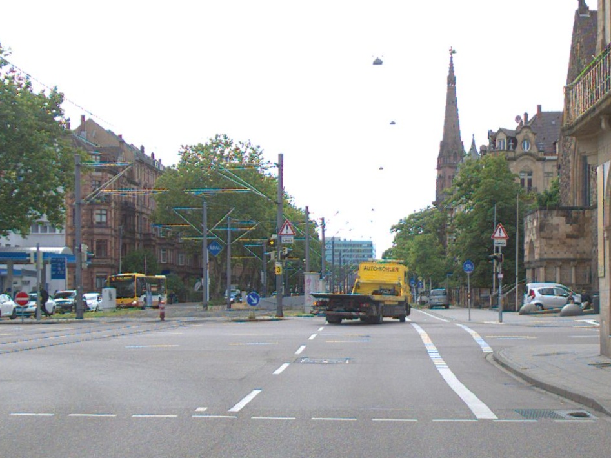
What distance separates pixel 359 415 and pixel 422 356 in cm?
1171

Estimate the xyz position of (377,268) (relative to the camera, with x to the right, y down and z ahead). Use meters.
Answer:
(3.36, 1.78, 48.70)

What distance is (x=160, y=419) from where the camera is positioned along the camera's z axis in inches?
464

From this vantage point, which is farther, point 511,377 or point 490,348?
point 490,348

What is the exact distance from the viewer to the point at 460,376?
63.1 feet

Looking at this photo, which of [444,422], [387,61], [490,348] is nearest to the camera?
[444,422]

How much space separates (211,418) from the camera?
1186 cm

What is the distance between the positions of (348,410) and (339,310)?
28.8m

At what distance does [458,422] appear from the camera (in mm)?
11704

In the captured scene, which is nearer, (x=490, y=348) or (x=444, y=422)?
(x=444, y=422)

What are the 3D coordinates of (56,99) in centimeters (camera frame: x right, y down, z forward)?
(-1866, -928, 8081)

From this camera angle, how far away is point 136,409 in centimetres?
1282

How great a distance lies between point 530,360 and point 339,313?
20.2 meters

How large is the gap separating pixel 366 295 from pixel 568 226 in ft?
110

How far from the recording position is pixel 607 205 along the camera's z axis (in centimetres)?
2081

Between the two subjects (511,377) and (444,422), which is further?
(511,377)

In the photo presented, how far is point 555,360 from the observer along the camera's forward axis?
20.9 m

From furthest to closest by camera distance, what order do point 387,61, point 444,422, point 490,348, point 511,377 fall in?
point 387,61 > point 490,348 > point 511,377 > point 444,422

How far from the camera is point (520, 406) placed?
13332mm

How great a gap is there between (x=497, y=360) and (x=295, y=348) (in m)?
5.73

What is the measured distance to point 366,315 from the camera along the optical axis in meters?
41.9

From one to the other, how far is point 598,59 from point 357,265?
2948cm

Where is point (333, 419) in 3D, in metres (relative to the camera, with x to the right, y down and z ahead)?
(0.31, 2.08, 11.86)
